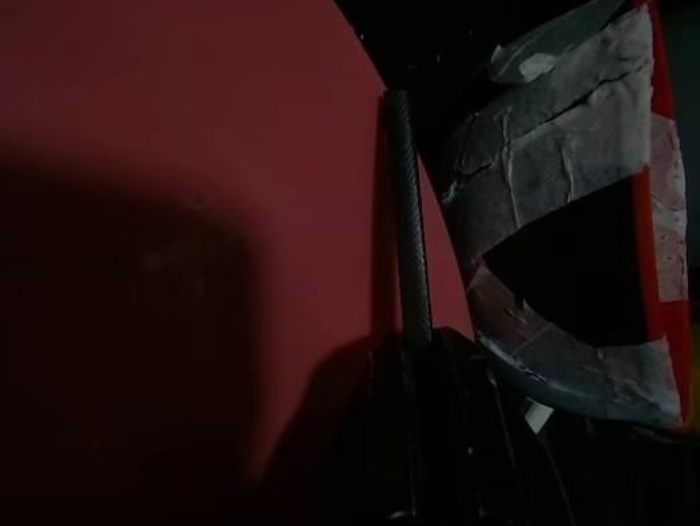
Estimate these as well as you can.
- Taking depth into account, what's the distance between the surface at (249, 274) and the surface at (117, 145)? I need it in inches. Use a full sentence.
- The surface at (249, 274) and the surface at (117, 145) are 1.1 inches apart.
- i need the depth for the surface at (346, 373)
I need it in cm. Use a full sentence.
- The camera is separated from the surface at (346, 373) by 10.2 centimetres.
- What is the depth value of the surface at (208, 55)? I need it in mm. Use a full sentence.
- The surface at (208, 55) appears at a camera distance of 88 millimetres.
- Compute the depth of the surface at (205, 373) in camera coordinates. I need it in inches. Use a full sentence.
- Seen from the camera, the surface at (205, 373) lies at a depth of 3.3 inches.
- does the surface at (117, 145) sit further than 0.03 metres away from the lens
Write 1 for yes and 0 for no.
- 1
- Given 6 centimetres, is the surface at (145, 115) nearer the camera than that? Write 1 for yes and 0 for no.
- 0
